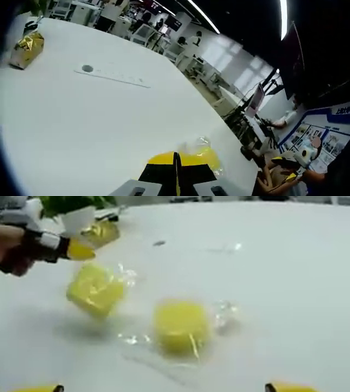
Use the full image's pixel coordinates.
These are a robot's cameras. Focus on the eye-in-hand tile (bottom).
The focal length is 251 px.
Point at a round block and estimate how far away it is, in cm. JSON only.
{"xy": [181, 326], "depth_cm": 34.0}
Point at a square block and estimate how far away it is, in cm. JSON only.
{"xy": [97, 288], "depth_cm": 41.9}
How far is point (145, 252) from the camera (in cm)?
74.9
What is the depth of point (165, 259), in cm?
66.9
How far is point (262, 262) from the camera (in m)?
0.547
